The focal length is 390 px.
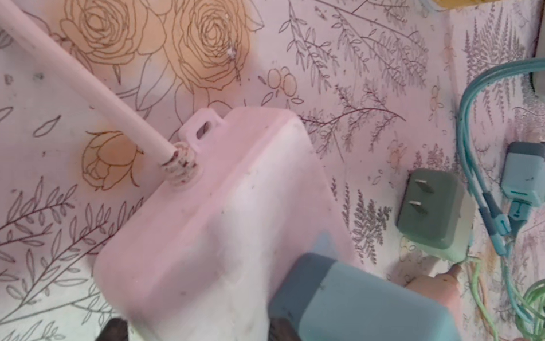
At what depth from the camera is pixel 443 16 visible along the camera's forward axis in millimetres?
283

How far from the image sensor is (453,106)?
1.026 feet

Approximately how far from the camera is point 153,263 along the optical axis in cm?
9.8

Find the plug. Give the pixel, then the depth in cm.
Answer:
(369,329), 11.3 cm

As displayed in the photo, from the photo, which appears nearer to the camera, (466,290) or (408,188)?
(408,188)

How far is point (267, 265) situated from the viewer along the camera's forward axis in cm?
12.8

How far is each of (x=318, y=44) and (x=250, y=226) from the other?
10.0cm

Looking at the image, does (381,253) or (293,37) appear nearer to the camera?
(293,37)

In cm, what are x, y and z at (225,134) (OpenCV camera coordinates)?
(-1.7, -1.1, 12.7)

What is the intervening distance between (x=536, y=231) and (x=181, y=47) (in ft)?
1.756

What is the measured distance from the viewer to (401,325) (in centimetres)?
11.0

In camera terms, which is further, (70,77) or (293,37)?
(293,37)

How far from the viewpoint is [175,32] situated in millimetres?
124

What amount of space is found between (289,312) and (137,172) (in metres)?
0.062

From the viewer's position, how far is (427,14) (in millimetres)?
264

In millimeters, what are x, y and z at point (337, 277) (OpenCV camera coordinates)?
(18, 29, 126)

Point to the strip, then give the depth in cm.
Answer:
(220, 211), 11.0 cm

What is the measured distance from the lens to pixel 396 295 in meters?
0.117

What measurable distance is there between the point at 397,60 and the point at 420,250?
12.5cm
